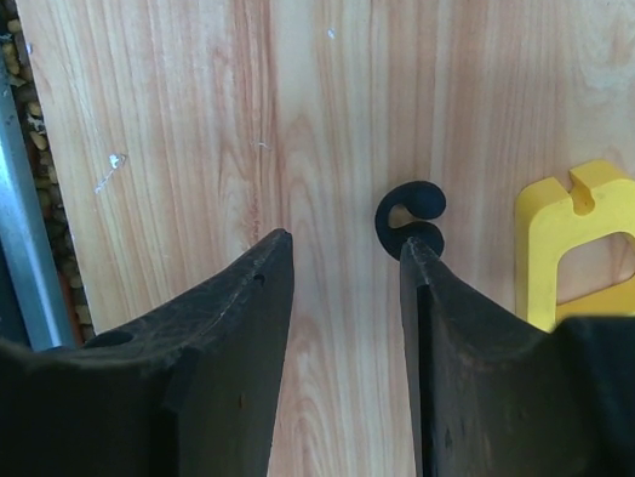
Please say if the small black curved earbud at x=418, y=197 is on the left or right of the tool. right
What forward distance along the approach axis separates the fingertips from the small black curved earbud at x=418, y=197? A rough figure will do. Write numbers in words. two centimetres
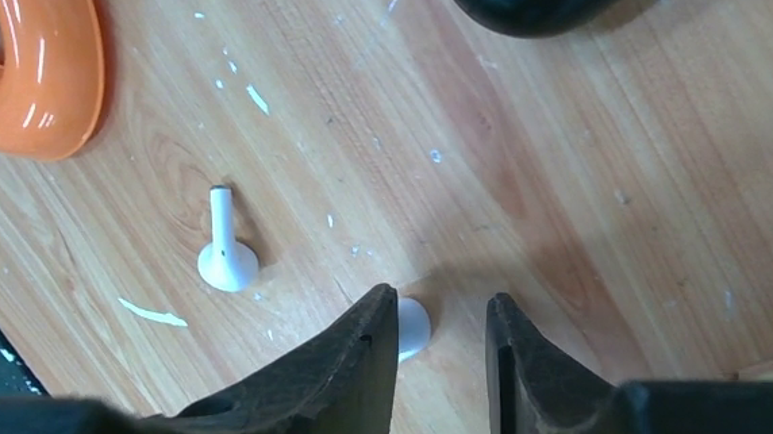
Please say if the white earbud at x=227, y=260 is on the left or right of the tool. left
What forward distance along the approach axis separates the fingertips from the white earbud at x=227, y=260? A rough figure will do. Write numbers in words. two centimetres
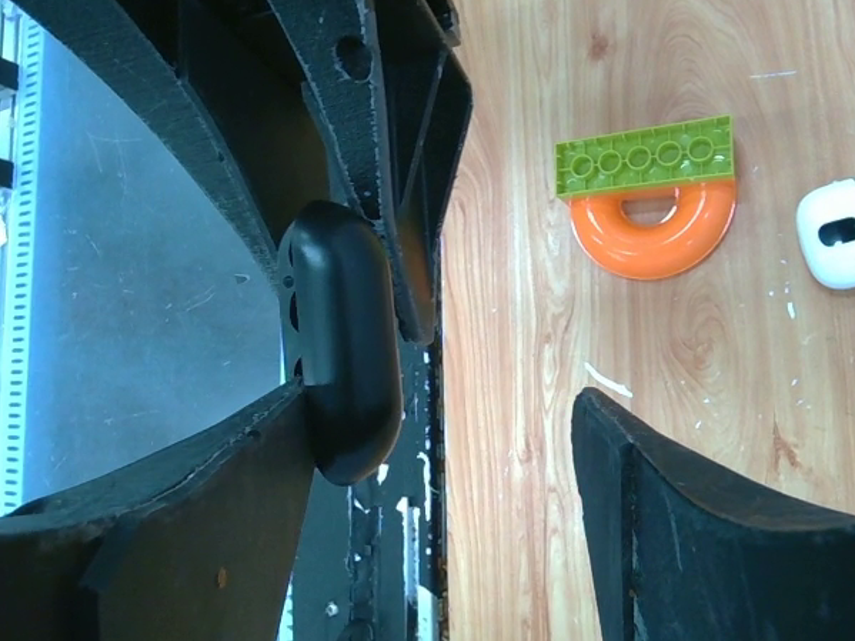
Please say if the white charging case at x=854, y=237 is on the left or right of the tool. right
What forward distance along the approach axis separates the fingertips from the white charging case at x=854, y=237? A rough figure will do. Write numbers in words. fourteen centimetres
